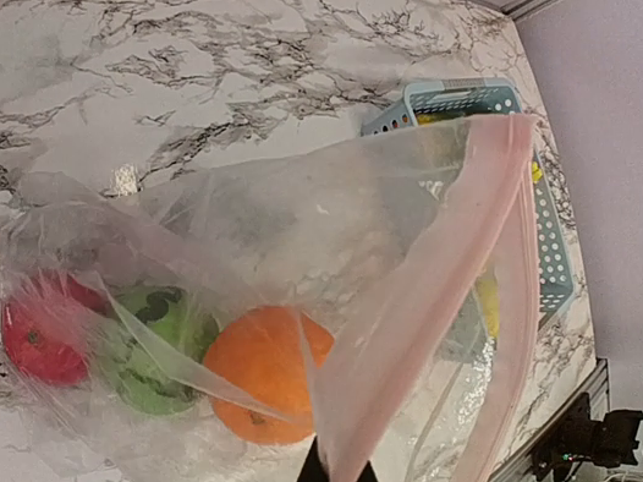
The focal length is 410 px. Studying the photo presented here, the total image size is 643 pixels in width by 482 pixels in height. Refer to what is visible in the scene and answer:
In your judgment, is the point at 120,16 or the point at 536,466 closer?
the point at 120,16

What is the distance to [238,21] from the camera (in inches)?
14.47

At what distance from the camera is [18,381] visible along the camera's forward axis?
23.6cm

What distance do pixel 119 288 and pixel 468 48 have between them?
22.65 inches

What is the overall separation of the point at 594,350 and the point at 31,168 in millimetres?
930

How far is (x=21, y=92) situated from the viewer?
25.9cm

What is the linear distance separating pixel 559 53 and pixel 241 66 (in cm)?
62.3

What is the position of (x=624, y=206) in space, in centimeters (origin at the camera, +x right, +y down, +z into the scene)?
(54.3, -6.0, 60.2)

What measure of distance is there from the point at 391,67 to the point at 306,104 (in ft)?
0.464

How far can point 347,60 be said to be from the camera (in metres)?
0.430

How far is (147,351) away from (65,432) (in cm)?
10.4

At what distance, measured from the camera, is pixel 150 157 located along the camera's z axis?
0.311 metres

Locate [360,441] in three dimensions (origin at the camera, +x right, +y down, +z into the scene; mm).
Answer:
(8, 42, 80)

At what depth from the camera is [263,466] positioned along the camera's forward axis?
0.305 metres

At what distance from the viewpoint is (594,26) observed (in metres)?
0.565

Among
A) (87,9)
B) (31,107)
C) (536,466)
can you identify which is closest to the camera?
(31,107)

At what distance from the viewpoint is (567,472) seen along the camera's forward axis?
0.552m

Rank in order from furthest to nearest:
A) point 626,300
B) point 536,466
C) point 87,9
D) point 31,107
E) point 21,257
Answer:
point 626,300, point 536,466, point 87,9, point 31,107, point 21,257

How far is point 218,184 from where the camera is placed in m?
0.331

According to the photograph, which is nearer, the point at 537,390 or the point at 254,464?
the point at 254,464

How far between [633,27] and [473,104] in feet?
1.311

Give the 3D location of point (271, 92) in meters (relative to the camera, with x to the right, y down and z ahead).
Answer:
(-0.048, -0.142, 0.376)

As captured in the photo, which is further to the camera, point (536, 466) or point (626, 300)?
point (626, 300)
